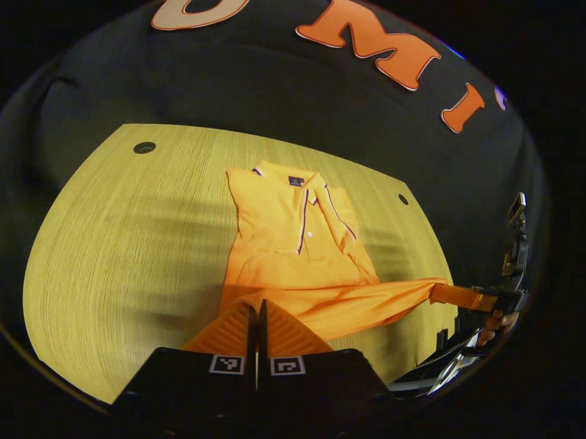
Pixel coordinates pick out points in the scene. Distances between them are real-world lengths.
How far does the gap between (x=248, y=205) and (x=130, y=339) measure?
317mm

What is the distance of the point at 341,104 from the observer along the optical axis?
0.46m

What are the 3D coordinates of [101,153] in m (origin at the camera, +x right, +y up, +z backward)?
(-0.478, 0.206, -0.289)

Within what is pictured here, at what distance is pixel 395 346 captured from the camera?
27.1 centimetres

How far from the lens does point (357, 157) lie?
2.187 ft

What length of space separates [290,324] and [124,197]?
362mm

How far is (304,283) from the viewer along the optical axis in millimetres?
297

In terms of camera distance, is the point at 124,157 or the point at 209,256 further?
the point at 124,157

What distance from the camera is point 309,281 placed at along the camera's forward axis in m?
0.30

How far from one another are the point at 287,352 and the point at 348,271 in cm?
29.0

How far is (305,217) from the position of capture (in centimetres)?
38.7

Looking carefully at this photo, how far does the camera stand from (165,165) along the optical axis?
0.35 meters

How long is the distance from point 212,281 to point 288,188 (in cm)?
27.5

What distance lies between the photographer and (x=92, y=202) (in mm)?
217

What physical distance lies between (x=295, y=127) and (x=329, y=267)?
462 mm

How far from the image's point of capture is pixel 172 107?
0.40 metres

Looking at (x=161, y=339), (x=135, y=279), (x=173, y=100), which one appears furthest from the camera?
(x=173, y=100)

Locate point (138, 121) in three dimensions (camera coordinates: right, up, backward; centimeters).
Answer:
(-46.3, 36.6, -39.8)

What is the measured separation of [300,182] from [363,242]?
0.22m

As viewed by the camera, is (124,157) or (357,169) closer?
(124,157)

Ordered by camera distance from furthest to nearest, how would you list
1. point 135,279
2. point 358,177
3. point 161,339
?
point 358,177 > point 135,279 > point 161,339

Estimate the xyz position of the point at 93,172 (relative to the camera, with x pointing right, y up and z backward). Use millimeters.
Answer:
(-434, 127, -249)

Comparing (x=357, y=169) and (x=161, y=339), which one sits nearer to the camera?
(x=161, y=339)
